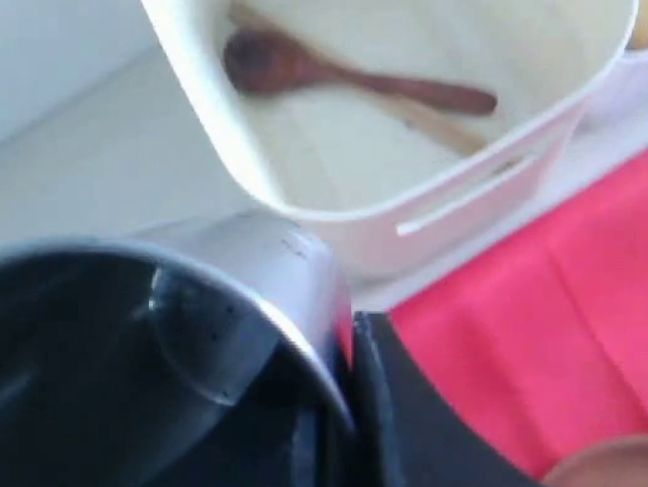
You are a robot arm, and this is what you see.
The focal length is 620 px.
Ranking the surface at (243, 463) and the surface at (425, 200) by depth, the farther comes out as the surface at (425, 200).
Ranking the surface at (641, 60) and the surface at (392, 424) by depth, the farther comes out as the surface at (641, 60).
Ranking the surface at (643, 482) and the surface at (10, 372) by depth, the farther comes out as the surface at (643, 482).
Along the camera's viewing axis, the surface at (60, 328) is 0.129 m out.
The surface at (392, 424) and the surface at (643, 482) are 0.287 m apart.
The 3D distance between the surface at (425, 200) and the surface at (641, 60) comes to 0.136 m.
